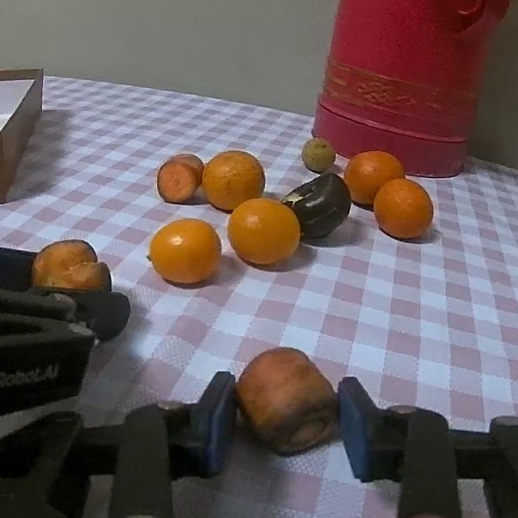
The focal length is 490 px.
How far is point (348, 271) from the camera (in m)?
0.261
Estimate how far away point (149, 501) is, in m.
0.063
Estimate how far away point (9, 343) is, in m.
0.092
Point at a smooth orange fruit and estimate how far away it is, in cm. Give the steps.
Position in the image: (264, 227)
Edges: (227, 231), (300, 231)
Span in pixels = 300 - 227 = 73 px
True span ~ 3.6 cm
Distance = focal length * true span / span in pixels = 490 * 3.6 / 73 = 24.2 cm
